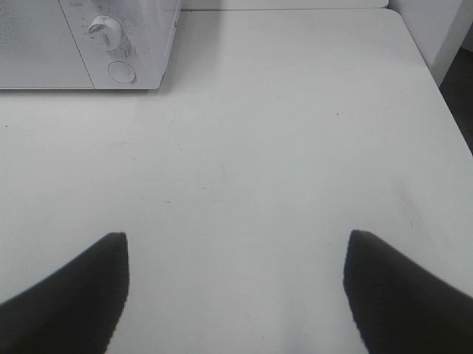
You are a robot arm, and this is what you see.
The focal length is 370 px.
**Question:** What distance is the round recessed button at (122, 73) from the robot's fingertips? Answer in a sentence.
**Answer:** The round recessed button at (122, 73) is 0.438m away.

